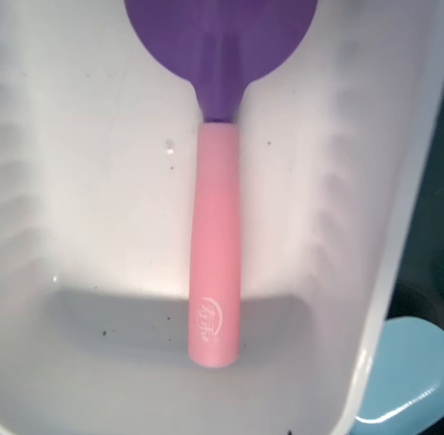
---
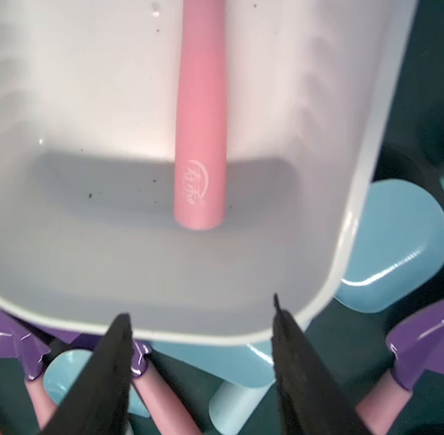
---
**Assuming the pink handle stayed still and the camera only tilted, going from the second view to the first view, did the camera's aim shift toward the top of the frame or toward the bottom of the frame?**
toward the top of the frame

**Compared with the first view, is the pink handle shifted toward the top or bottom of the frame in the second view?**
top

